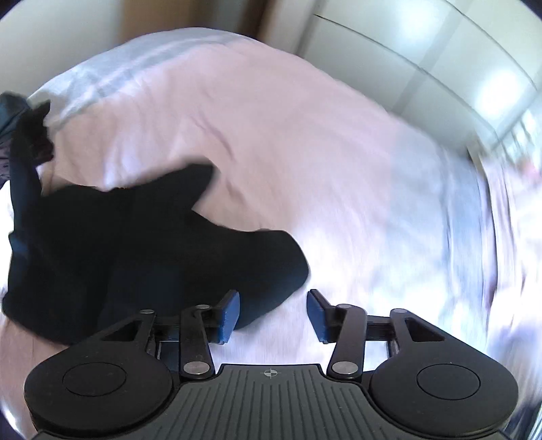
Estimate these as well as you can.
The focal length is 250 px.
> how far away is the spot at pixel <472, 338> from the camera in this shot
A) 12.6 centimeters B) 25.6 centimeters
B
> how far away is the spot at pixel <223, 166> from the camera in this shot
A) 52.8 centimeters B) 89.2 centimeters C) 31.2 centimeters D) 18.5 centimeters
C
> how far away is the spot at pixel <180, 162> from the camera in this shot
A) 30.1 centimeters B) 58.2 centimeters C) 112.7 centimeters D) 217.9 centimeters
A
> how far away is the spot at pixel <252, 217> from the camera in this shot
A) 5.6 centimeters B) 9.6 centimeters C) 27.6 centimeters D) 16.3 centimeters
C
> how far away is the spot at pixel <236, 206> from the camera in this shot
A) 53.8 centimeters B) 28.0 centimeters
B
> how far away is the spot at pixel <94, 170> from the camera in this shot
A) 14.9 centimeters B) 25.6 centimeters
B
